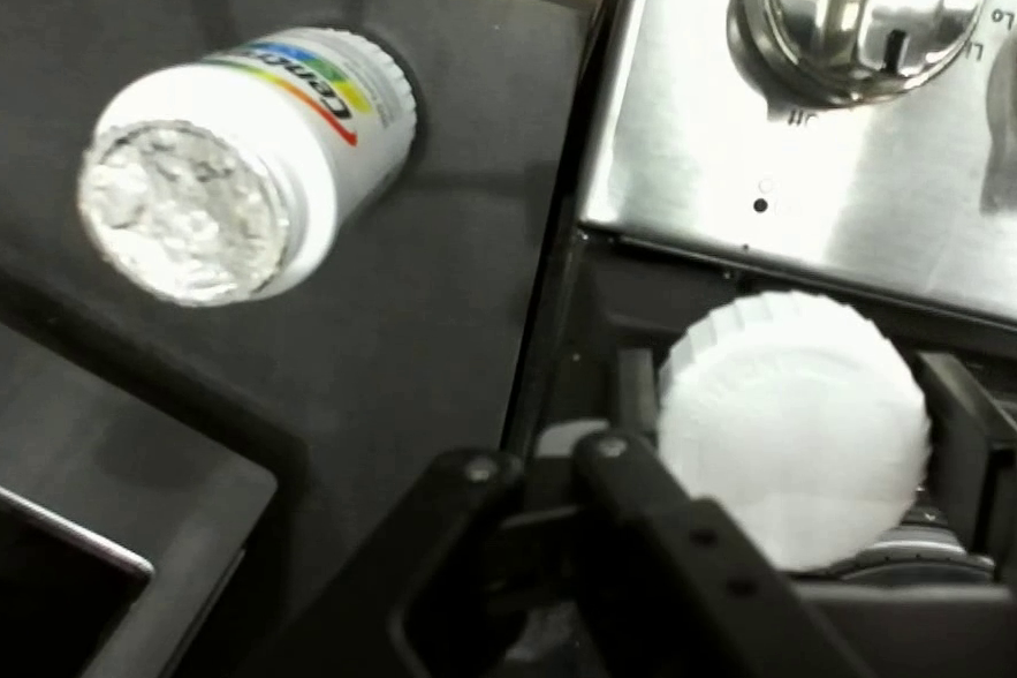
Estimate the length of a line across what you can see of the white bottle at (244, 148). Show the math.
Physical span ≈ 5.4 cm
Opposite edges: (214, 53), (290, 289)
Apparent span = √((290 - 214)² + (289 - 53)²) = 248 px
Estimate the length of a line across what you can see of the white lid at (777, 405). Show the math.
Physical span ≈ 5.3 cm
Opposite edges: (687, 330), (904, 512)
Apparent span = √((904 - 687)² + (512 - 330)²) = 283 px
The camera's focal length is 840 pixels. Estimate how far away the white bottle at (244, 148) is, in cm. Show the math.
Distance from the camera = focal length · physical span / apparent span = 840 · 5.4 / 248 = 18.3 cm
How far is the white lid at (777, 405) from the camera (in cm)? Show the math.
Distance from the camera = focal length · physical span / apparent span = 840 · 5.3 / 283 = 15.7 cm
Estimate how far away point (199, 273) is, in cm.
18.0
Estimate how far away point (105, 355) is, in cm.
30.6
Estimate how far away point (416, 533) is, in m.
0.103
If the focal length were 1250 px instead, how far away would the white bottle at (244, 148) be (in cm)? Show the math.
Distance from the camera = focal length · physical span / apparent span = 1250 · 5.4 / 248 = 27.2 cm
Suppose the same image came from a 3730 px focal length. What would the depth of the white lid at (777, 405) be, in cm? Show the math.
Distance from the camera = focal length · physical span / apparent span = 3730 · 5.3 / 283 = 69.9 cm
